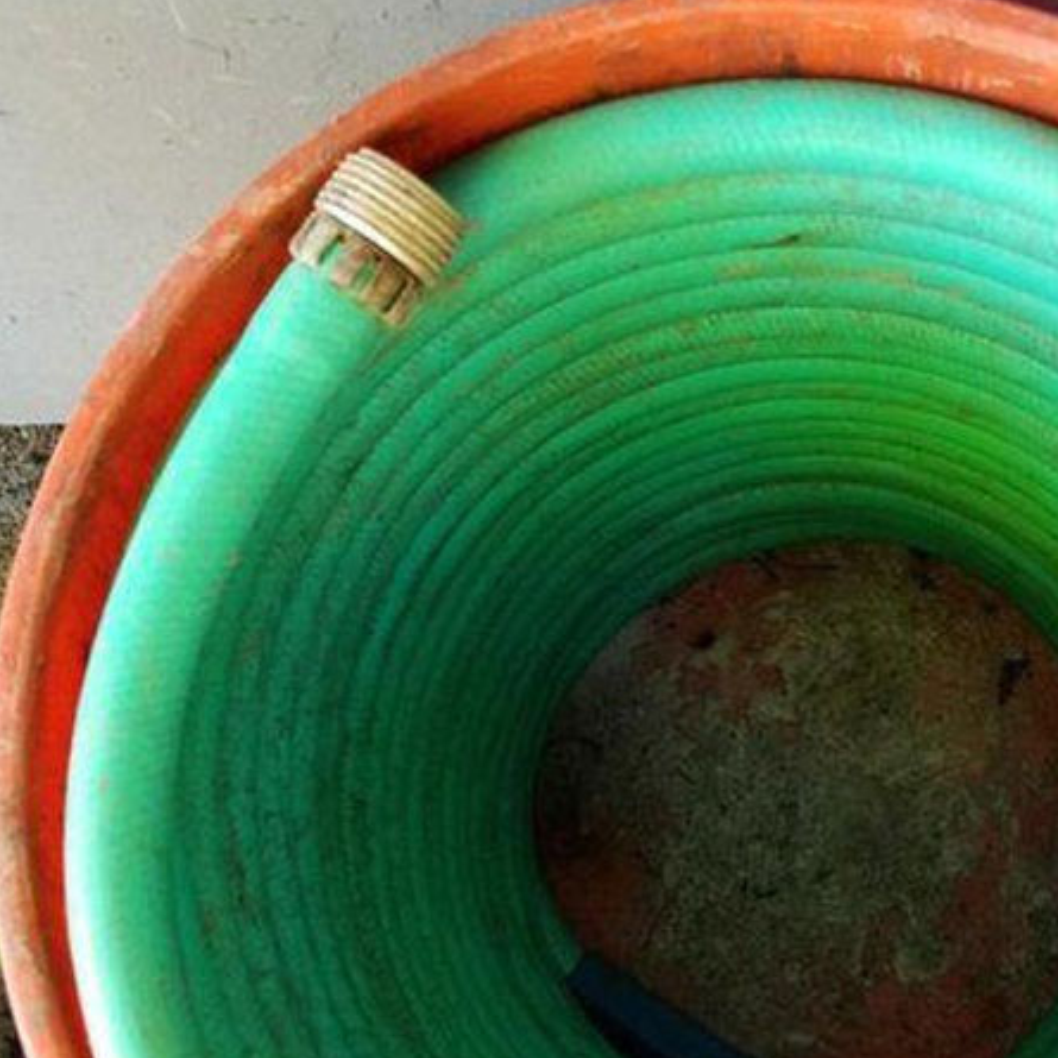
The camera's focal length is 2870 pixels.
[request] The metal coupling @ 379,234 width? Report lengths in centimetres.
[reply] 2.6cm.
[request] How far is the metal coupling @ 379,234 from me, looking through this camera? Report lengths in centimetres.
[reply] 49.2cm.
